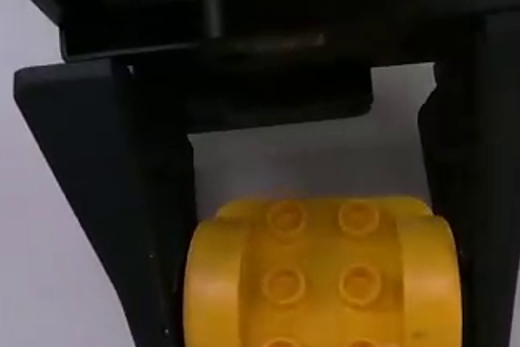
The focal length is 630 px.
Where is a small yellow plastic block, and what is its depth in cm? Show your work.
Pixel: (306, 287)
Endpoints: (186, 287), (458, 287)
Span in pixels = 458 - 186 = 272 px
Real span ~ 5.3 cm
Distance = focal length * real span / span in pixels = 630 * 5.3 / 272 = 12.3 cm
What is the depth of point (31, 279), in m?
0.16
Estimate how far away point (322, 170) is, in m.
0.17
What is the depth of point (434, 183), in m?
0.16
